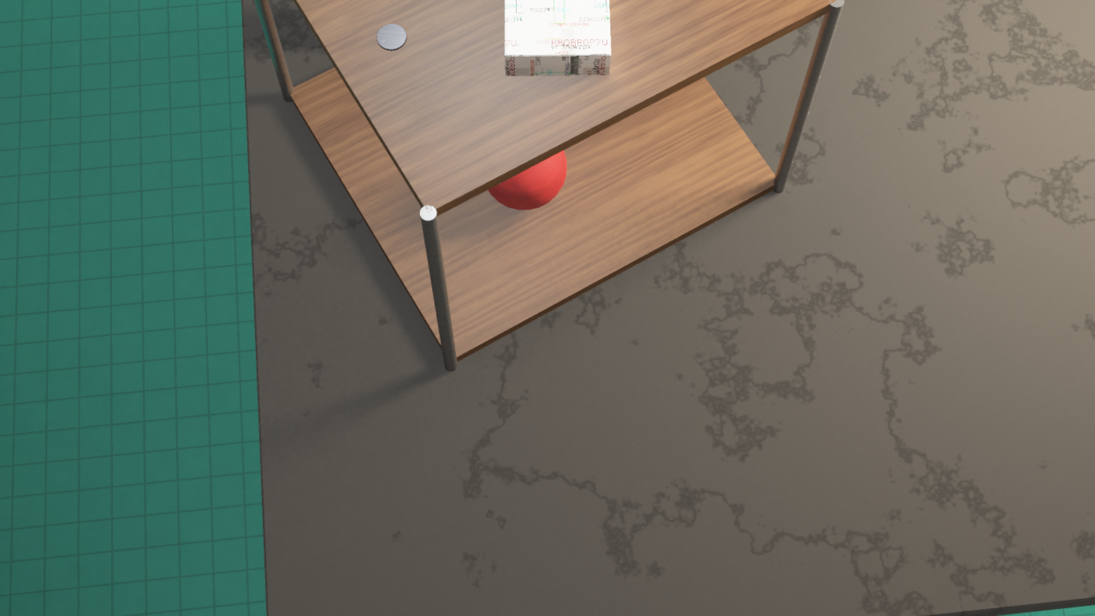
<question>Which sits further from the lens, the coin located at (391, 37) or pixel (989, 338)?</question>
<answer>Pixel (989, 338)</answer>
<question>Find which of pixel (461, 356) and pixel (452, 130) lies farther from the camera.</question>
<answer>Pixel (461, 356)</answer>
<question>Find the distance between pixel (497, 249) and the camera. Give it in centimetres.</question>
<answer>142 cm</answer>
